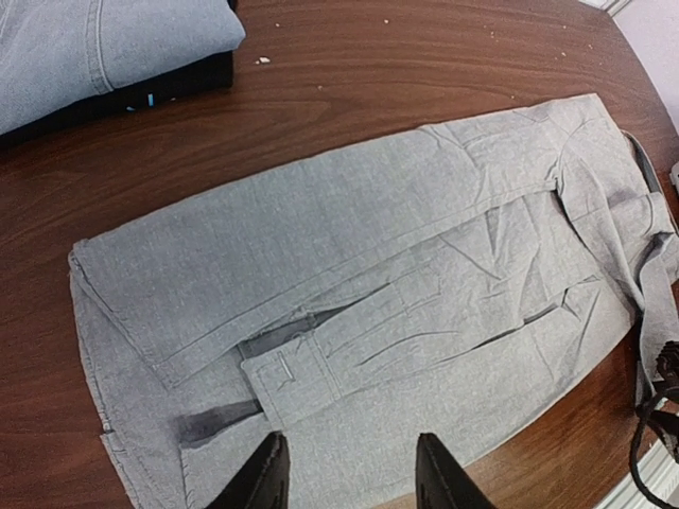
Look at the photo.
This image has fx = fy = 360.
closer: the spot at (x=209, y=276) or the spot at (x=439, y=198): the spot at (x=209, y=276)
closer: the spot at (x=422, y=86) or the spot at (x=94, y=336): the spot at (x=94, y=336)
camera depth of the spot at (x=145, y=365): 197 millimeters
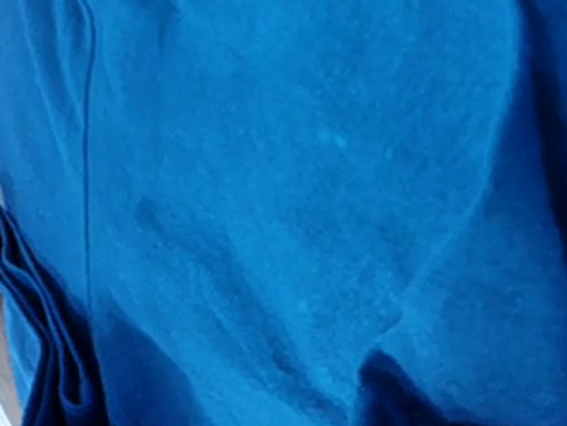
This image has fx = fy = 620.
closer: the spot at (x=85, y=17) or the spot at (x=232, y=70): the spot at (x=232, y=70)
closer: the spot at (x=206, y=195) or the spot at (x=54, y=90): the spot at (x=206, y=195)
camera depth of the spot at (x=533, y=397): 75 millimeters
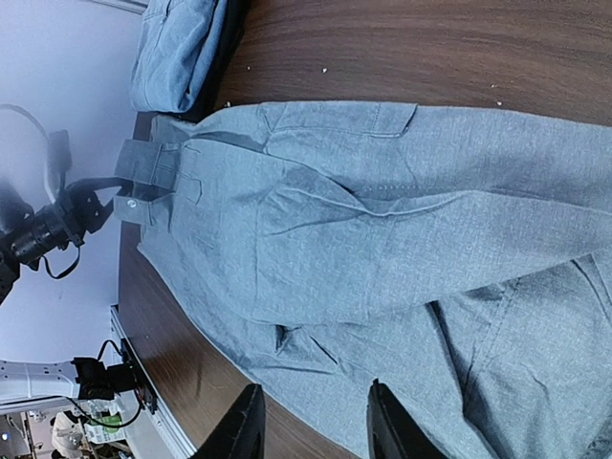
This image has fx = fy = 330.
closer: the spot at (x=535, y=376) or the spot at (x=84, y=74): the spot at (x=535, y=376)
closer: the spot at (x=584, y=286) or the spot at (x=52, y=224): the spot at (x=584, y=286)
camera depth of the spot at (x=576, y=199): 118 millimeters
